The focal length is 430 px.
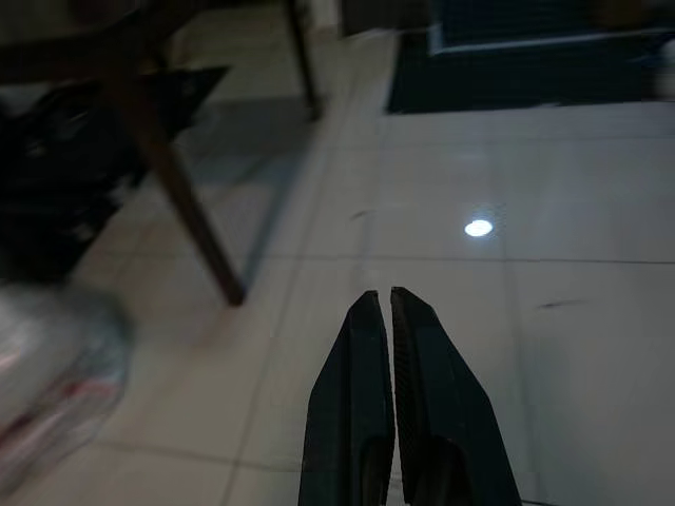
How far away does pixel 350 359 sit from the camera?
0.259 ft

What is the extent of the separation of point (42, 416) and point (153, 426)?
0.745ft

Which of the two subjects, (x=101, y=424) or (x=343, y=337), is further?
(x=101, y=424)

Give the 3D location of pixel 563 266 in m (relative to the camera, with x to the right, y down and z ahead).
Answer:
(0.551, 0.045, 1.034)

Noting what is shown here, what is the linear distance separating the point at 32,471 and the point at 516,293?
1.139 m

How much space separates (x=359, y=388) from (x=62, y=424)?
3.643ft

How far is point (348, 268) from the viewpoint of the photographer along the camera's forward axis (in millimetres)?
1157

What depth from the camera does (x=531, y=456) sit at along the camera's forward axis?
77.1 cm

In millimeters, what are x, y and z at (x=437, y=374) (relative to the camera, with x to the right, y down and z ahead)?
(18, 23, 76)

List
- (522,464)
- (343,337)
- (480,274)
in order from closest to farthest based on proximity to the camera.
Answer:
(343,337) → (522,464) → (480,274)

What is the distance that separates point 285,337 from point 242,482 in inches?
12.55

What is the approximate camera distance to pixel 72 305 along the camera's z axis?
3.489 ft

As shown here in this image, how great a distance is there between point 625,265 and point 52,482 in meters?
1.359

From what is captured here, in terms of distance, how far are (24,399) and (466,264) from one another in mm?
1020

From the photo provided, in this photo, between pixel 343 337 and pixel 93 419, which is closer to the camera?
pixel 343 337

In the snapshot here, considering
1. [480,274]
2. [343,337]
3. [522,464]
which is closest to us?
[343,337]

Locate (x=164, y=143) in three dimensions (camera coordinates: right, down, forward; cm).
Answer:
(-32.9, -19.9, 81.8)

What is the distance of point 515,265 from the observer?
1.062 meters

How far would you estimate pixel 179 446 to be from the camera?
903 millimetres

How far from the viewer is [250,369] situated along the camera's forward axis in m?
0.996

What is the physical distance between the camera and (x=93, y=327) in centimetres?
106.6

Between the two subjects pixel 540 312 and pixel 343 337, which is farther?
pixel 540 312

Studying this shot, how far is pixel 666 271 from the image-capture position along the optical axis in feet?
3.203
